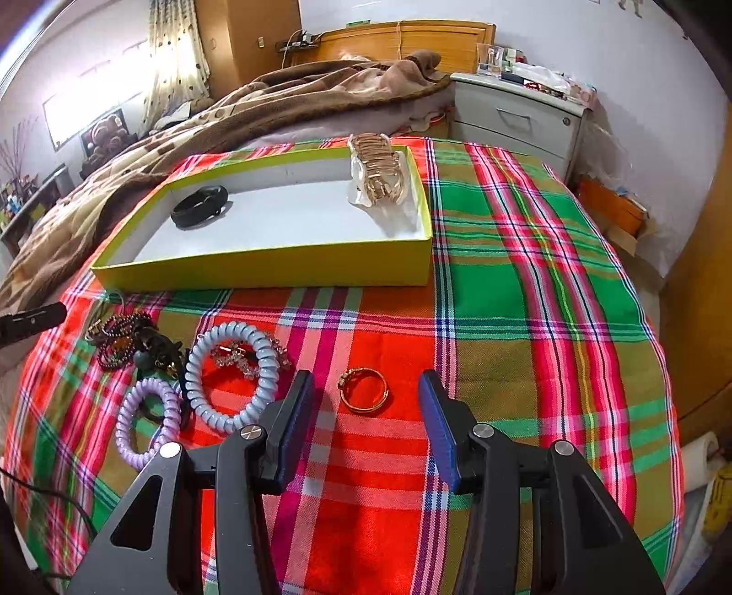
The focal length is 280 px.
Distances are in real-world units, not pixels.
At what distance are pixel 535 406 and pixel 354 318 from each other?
0.10 metres

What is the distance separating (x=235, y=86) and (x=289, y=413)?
2.20 metres

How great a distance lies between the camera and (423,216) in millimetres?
156

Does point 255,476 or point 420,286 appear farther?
point 420,286

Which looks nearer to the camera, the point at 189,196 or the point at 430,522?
the point at 430,522

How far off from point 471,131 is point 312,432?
89.3 cm

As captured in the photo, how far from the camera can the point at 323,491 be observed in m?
0.10

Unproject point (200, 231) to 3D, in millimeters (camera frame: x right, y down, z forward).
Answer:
(-147, -68, 216)

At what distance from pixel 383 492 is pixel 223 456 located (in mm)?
65

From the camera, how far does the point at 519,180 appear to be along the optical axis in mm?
240

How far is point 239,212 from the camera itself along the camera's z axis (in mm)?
227

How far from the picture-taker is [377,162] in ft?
0.56

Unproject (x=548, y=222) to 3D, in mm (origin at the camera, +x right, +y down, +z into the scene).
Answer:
(157, -72, 194)

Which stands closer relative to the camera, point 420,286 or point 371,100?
point 420,286

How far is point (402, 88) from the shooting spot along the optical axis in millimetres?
613

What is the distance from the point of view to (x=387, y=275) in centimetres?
15.3

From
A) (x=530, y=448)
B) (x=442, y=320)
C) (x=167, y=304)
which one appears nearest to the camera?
(x=530, y=448)

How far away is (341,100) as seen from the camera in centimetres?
54.0

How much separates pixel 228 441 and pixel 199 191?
0.27m

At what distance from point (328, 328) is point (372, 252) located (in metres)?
0.04

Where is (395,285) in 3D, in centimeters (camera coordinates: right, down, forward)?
(1.8, -1.2, 15.9)

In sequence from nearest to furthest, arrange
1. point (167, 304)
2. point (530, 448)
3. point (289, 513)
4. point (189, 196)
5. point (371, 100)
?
point (530, 448) < point (289, 513) < point (167, 304) < point (189, 196) < point (371, 100)

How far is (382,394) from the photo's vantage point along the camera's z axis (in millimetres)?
122
